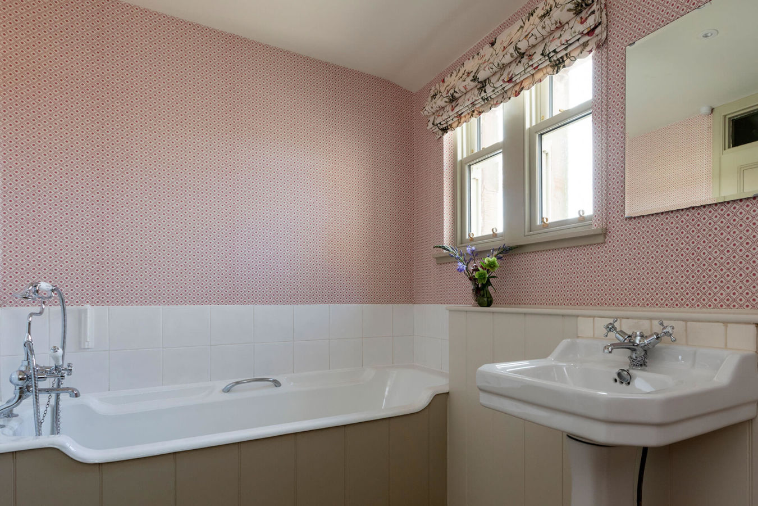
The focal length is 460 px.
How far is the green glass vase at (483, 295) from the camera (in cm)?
232.0
